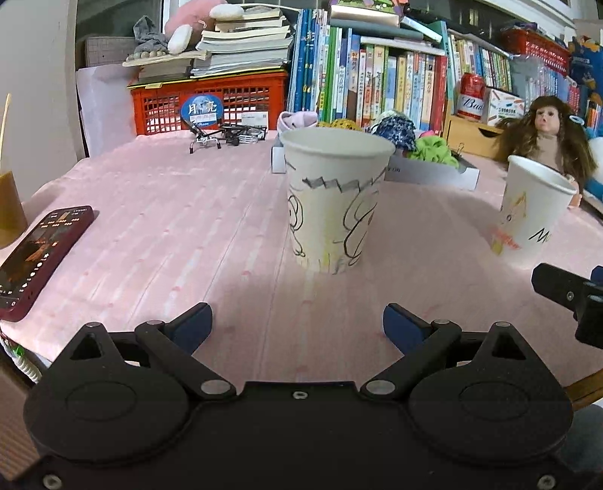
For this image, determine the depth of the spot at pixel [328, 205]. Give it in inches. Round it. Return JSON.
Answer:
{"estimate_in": 7}
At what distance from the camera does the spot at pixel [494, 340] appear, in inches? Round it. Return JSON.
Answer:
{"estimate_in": 3}
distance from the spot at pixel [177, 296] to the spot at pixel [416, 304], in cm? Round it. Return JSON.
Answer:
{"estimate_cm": 16}
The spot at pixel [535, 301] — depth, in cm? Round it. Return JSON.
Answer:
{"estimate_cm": 17}
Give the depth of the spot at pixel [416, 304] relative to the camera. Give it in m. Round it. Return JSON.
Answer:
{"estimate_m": 0.17}
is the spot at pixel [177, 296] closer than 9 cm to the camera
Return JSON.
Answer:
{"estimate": false}
